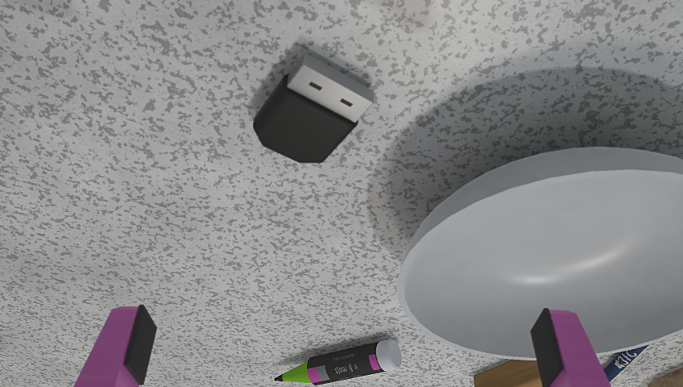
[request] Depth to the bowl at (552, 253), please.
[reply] The bowl at (552, 253) appears at a camera distance of 10.1 inches.
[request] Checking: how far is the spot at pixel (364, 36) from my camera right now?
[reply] In this image, the depth of the spot at pixel (364, 36) is roughly 7.0 inches.
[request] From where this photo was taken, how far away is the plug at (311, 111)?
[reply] The depth of the plug at (311, 111) is 7.4 inches.
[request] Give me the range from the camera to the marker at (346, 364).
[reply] The photo places the marker at (346, 364) at a depth of 13.3 inches.
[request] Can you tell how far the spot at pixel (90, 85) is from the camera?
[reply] The distance from the camera to the spot at pixel (90, 85) is 7.8 inches.
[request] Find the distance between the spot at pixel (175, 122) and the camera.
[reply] The spot at pixel (175, 122) is at a depth of 8.3 inches.
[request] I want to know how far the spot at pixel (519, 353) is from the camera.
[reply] From where the picture was taken, the spot at pixel (519, 353) is about 10.6 inches away.
